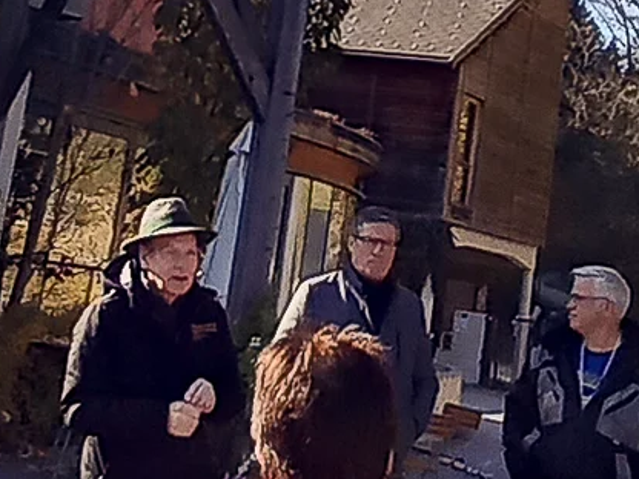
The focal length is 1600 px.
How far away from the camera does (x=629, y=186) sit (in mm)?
34696

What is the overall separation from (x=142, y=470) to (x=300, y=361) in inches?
70.2

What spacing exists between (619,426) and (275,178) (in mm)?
3206

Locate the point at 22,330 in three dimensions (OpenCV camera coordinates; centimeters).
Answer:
(-176, 55, 988)

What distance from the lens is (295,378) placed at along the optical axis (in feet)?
7.29

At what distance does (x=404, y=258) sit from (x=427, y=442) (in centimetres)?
353

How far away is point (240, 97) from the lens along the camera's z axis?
12099 mm

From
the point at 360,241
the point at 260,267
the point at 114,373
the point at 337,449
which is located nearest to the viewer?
the point at 337,449

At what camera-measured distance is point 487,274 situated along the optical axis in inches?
1205

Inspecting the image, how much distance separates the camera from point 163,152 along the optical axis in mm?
11691

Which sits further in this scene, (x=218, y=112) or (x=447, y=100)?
(x=447, y=100)

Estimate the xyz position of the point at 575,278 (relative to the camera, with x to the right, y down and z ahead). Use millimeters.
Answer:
(792, 121, 4881)

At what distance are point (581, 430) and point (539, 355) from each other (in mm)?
316

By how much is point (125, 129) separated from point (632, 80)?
2722 centimetres

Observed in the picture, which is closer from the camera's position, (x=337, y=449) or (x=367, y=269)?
(x=337, y=449)

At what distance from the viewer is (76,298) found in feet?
39.3

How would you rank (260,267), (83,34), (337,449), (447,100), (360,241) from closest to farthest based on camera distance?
(337,449)
(360,241)
(260,267)
(83,34)
(447,100)

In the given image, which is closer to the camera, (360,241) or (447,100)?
(360,241)

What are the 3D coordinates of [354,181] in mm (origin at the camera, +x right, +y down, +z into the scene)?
(444, -682, 19161)

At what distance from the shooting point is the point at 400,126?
2559cm

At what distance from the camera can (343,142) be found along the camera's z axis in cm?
1793

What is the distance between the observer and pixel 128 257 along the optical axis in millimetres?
4156

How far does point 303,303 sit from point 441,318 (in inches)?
1006
